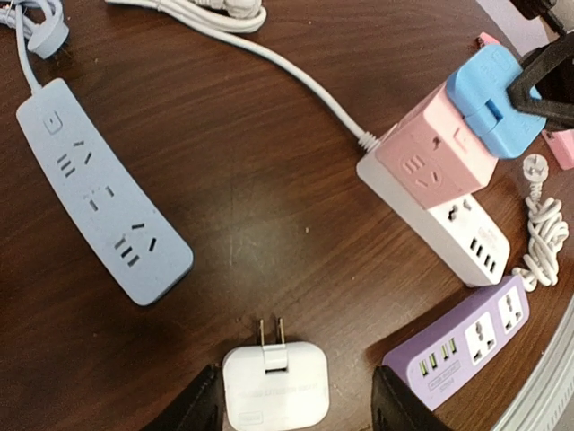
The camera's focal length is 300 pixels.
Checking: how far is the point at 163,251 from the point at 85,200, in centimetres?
5.8 centimetres
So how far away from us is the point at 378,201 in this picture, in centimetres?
23.3 centimetres
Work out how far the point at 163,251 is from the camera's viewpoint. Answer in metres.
0.154 metres
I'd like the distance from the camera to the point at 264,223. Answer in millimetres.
203 millimetres
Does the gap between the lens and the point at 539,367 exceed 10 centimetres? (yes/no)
yes
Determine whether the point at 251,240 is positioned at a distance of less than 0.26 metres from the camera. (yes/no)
yes
